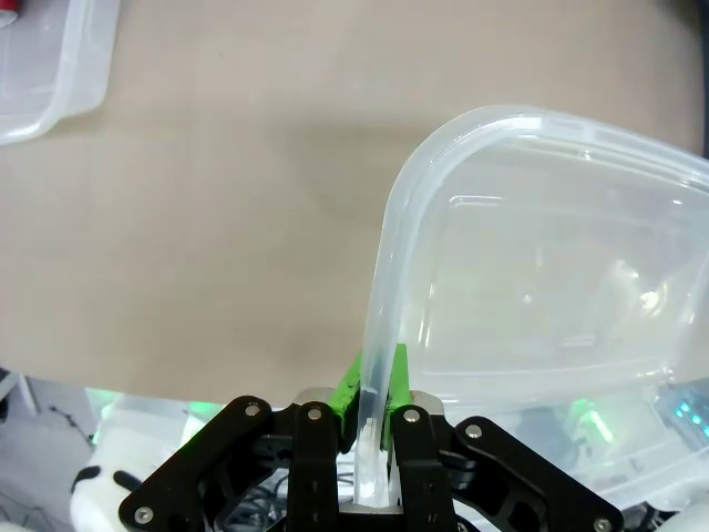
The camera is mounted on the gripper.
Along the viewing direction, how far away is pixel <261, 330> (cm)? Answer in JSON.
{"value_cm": 36.3}

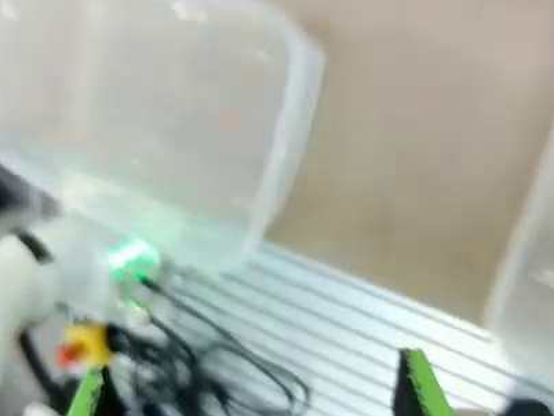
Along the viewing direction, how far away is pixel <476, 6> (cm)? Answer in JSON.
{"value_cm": 34.4}

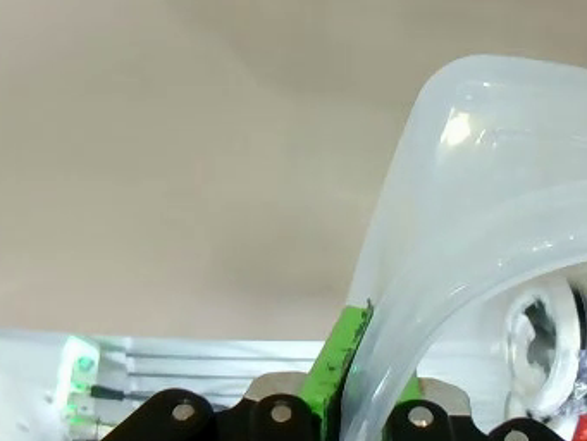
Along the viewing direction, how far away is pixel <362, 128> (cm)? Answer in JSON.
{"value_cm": 34.9}

